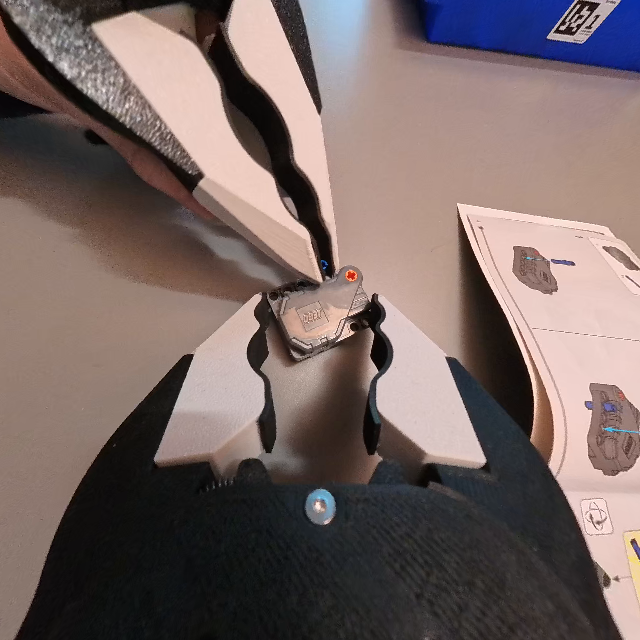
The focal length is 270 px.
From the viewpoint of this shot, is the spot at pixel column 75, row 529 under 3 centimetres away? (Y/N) N.
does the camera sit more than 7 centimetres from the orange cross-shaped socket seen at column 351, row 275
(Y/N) Y.
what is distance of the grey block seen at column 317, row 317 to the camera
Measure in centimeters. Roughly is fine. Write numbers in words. Thirteen centimetres.
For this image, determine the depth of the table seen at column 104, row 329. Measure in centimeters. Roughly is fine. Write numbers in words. Fourteen centimetres.
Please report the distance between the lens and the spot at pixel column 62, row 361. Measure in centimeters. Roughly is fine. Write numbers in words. Thirteen centimetres.
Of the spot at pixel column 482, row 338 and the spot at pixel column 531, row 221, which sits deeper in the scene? The spot at pixel column 531, row 221.
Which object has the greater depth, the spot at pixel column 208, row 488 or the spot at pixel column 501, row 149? The spot at pixel column 501, row 149.
